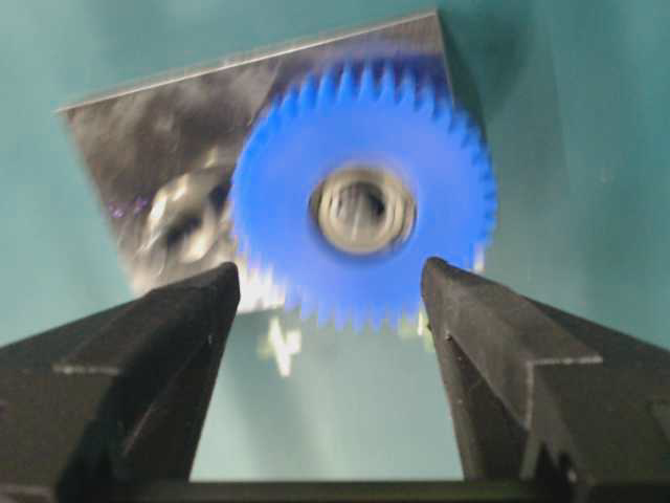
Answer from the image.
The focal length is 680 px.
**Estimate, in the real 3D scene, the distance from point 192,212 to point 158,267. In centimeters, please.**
4.3 cm.

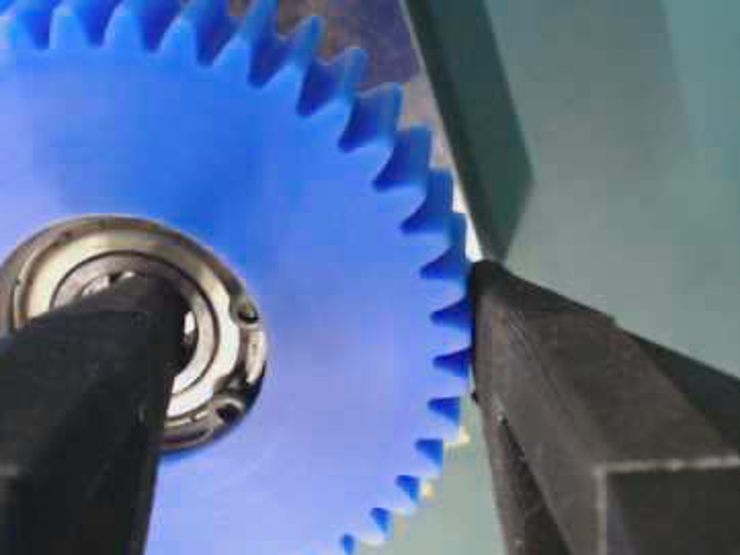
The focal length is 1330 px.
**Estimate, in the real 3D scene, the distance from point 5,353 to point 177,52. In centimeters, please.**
3.6 cm.

